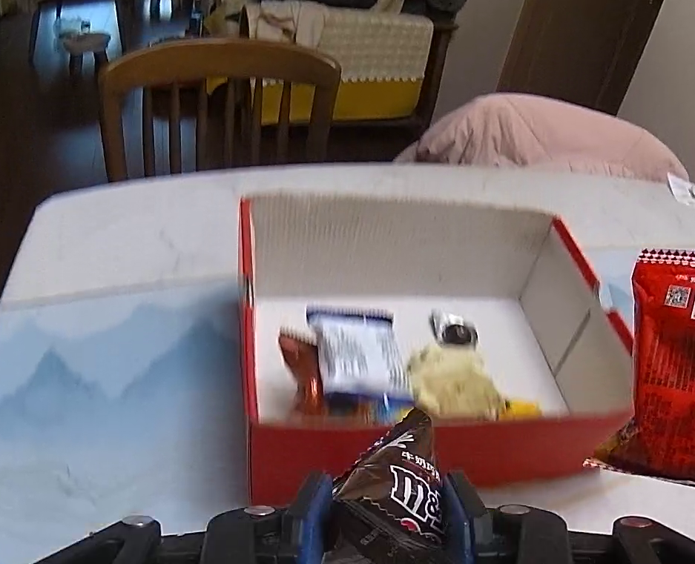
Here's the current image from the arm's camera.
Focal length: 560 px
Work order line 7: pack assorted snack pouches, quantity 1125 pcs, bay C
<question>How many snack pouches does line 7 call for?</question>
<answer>1125 pcs</answer>
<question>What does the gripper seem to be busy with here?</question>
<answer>It seems to be moving wrapped snacks into or out of an open box.</answer>
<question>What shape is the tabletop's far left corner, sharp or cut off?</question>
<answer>It looks cut off at an angle rather than sharp.</answer>
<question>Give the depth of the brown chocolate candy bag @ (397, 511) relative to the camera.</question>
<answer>125 mm</answer>
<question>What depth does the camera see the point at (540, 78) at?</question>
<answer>2439 mm</answer>
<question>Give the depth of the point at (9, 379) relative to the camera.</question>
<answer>392 mm</answer>
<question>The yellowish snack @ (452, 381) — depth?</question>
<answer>410 mm</answer>
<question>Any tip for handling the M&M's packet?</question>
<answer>Grip it gently, don't crush it.</answer>
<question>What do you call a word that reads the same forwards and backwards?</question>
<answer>It's called a palindrome.</answer>
